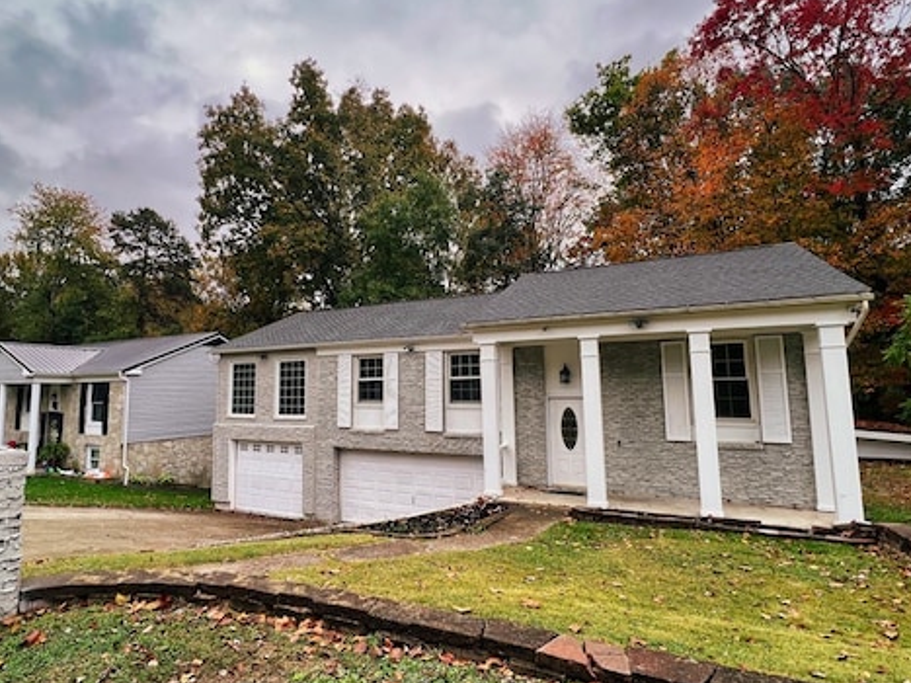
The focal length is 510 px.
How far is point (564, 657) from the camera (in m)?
2.815
